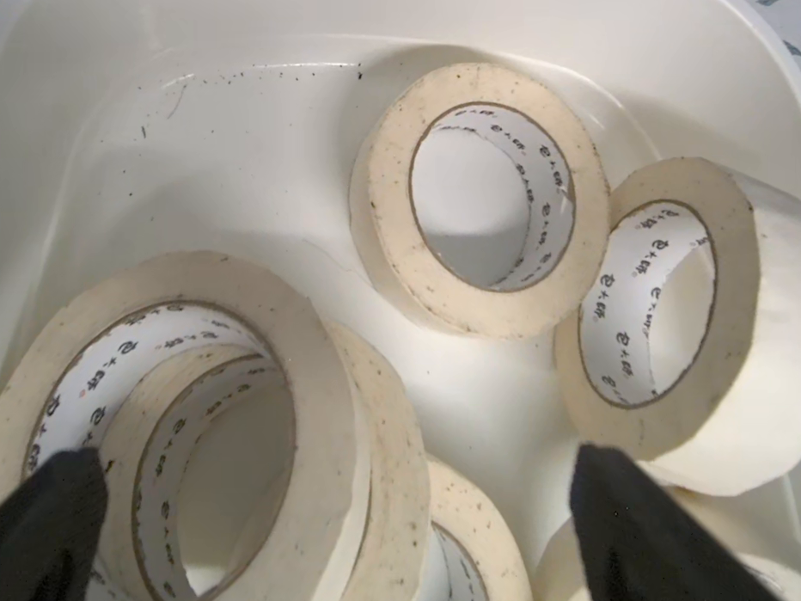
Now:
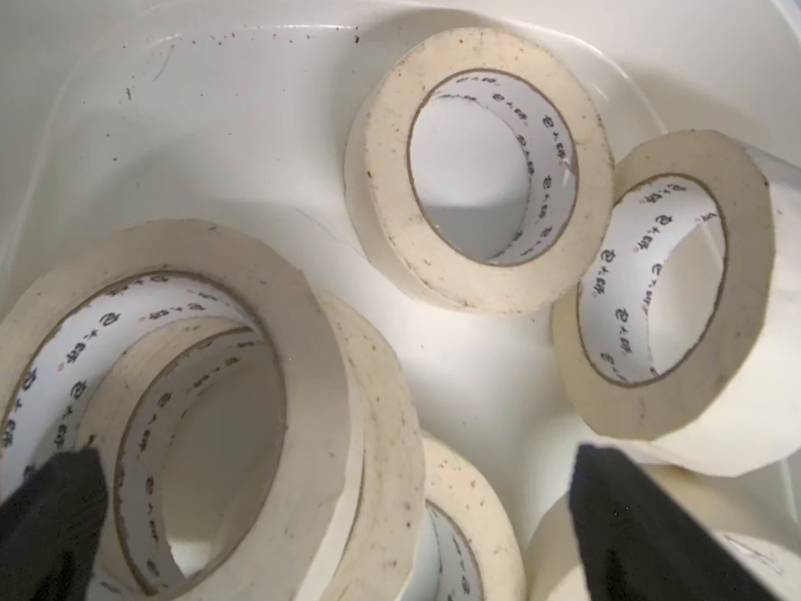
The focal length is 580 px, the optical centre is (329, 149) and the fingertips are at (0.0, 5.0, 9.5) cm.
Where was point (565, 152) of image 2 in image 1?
[561, 180]
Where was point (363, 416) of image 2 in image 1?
[370, 437]
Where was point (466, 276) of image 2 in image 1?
[468, 302]
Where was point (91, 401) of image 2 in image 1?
[110, 426]
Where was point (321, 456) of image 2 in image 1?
[329, 475]
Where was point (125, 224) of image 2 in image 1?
[142, 256]
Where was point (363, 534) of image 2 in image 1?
[371, 553]
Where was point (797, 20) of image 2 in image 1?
[779, 51]
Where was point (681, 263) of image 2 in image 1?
[678, 286]
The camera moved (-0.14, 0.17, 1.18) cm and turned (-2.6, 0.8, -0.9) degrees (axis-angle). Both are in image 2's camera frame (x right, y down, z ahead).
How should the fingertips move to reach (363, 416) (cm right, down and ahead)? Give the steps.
Same point in image 1: (370, 437)
Lens distortion: small, but non-square pixels can throw off triangulation
Depth by eye ≈ 18.2 cm
Right of the camera ≈ 1.1 cm
Down from the camera ≈ 7.8 cm
Offset = (right, down, depth) − fingertips = (1.1, 7.8, 18.2) − (0.0, 5.0, 9.5) = (1.1, 2.8, 8.7) cm
Would the fingertips close on that exact spot? no
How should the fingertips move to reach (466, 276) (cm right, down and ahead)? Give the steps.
Same point in image 1: (468, 302)
Lens distortion: small
Without the rotation = (468, 302) rotated by (2.6, -0.8, 0.9) degrees = (456, 276)
Parallax in x = 456 − 466 = -10 px
Pixels from centre = 456 − 329 = 127 px
Depth = (focal length × move right − pixels from centre × move ahead) / parallax = (580 × (-0.14) − 127 × 1.18) / (-10) = (-81.2 − 149.86) / (-10) = -231.06 / (-10) = 23.1 cm
Right of the camera ≈ 5.5 cm
Down from the camera ≈ 4.7 cm
Offset = (right, down, depth) − fingertips = (5.5, 4.7, 23.1) − (0.0, 5.0, 9.5) = (5.5, -0.3, 13.6) cm
Would the fingertips close on that exact spot? no
